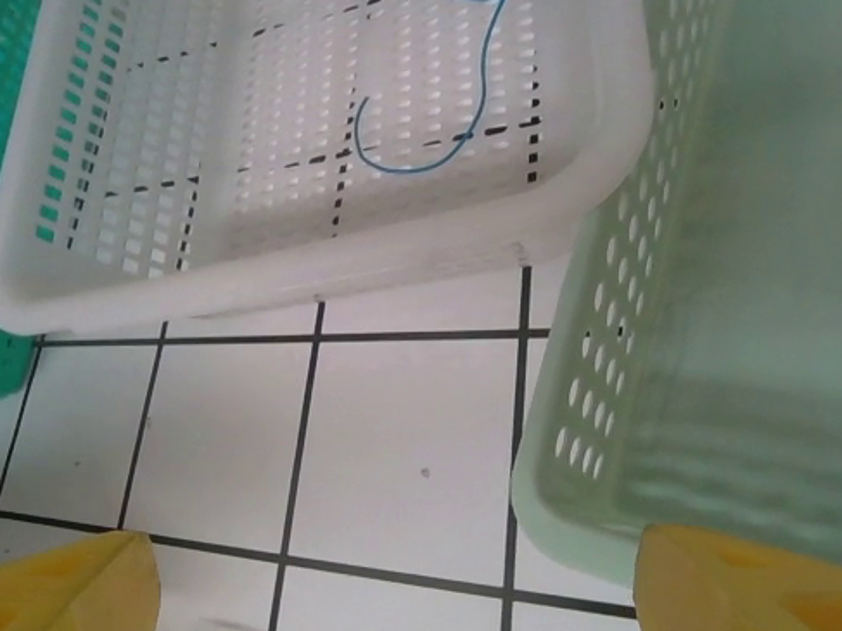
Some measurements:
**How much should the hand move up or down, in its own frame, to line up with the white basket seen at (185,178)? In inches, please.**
Down 1.2 in.

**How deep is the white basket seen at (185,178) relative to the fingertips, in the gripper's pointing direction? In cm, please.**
29.9 cm.

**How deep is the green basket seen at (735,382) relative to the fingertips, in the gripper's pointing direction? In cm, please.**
13.3 cm.

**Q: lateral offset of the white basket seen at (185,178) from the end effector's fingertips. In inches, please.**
Left 4.3 in.

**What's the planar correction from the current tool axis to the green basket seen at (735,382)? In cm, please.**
Right 12.1 cm, down 5.5 cm.

